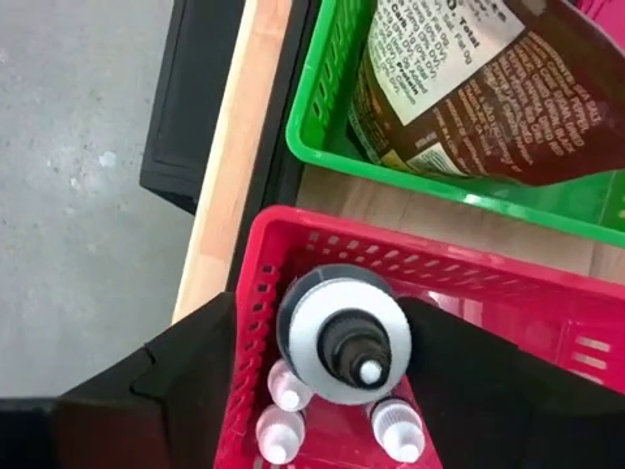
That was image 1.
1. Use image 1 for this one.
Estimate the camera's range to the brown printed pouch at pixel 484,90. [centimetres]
11.0
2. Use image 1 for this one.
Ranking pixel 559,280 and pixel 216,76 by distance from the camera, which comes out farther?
pixel 216,76
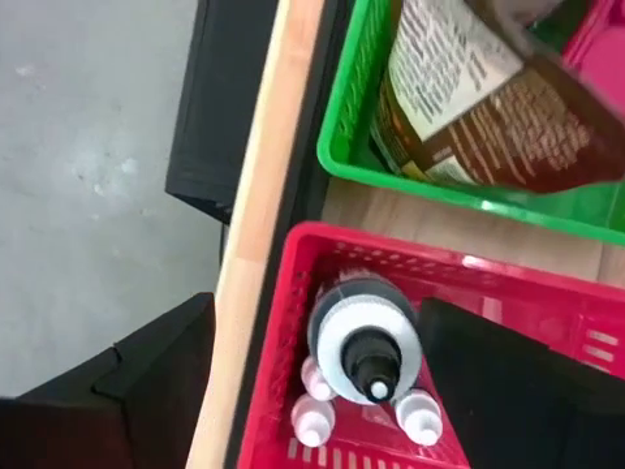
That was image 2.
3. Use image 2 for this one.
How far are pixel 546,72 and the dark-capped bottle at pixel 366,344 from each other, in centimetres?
7.5
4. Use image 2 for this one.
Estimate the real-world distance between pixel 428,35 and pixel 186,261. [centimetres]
96.7
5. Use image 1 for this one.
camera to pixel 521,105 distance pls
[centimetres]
10.1
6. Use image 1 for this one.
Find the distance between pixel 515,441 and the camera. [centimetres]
6.4
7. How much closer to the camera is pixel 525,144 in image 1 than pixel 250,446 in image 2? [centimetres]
4.9
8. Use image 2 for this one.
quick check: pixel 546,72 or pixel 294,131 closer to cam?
pixel 546,72
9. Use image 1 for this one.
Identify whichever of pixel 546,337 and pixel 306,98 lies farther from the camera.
pixel 546,337
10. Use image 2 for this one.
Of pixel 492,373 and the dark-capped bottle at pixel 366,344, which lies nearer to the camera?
pixel 492,373
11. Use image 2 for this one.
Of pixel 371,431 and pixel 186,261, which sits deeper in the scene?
pixel 186,261
